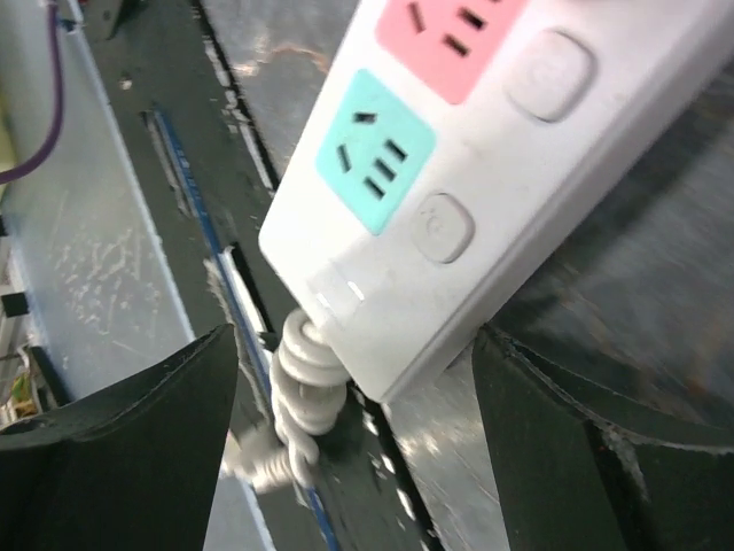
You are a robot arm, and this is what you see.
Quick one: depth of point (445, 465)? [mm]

177 millimeters.

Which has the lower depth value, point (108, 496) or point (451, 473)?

Point (108, 496).

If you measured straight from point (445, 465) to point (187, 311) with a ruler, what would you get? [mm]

184 millimeters.

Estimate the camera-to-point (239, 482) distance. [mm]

284 millimeters.

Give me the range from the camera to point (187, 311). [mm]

294 millimeters.

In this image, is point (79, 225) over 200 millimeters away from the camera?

Yes.

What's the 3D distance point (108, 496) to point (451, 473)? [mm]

131 millimeters.

